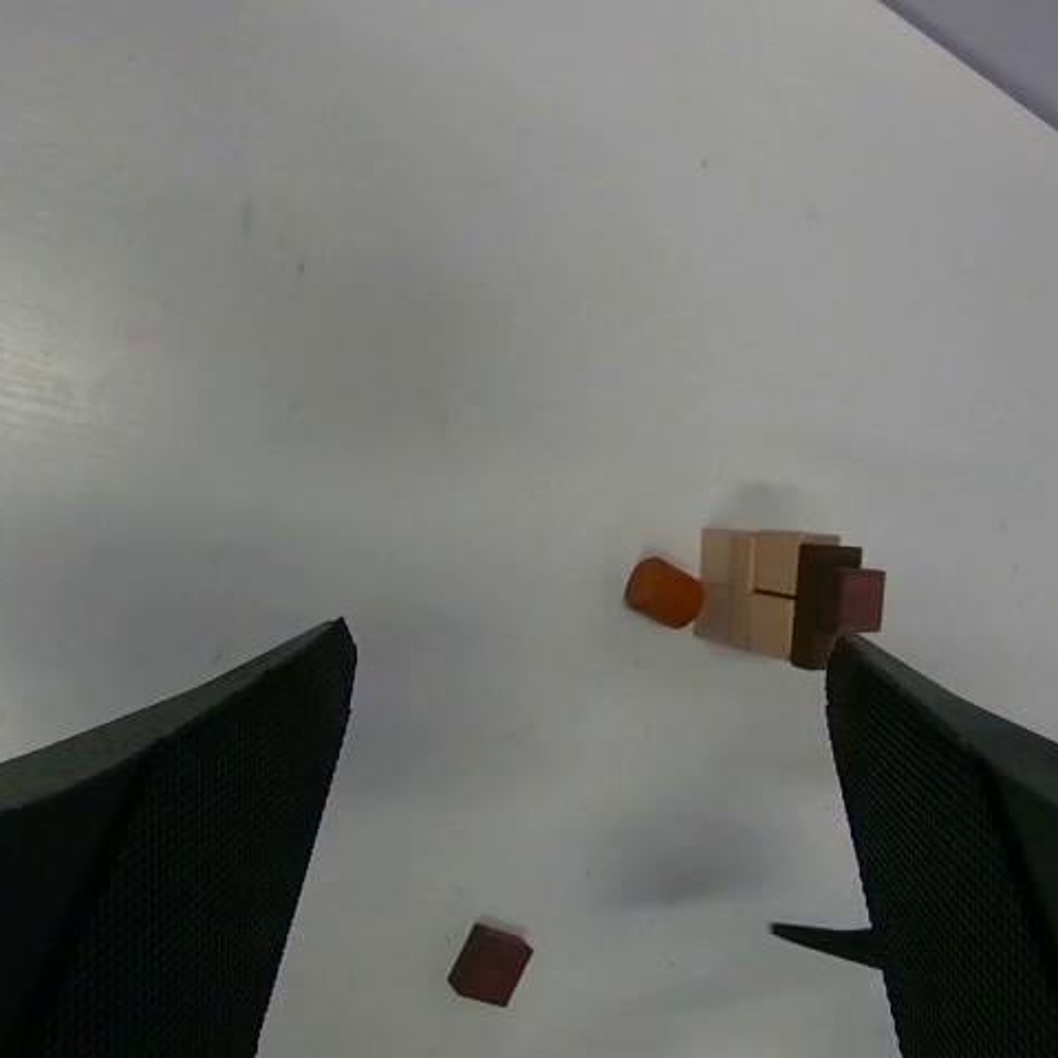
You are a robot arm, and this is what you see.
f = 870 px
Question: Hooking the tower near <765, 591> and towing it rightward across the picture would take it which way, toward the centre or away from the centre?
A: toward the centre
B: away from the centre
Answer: B

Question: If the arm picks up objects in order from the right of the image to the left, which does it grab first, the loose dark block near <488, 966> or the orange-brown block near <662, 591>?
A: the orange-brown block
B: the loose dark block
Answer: A

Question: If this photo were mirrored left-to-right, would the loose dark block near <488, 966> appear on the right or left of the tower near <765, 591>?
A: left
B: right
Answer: B

